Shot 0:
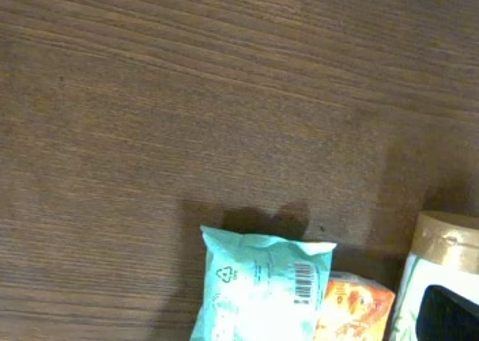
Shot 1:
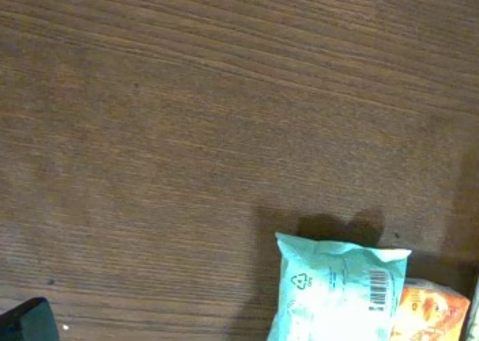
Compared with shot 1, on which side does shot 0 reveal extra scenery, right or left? right
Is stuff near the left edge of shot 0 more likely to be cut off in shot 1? no
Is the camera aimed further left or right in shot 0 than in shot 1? right
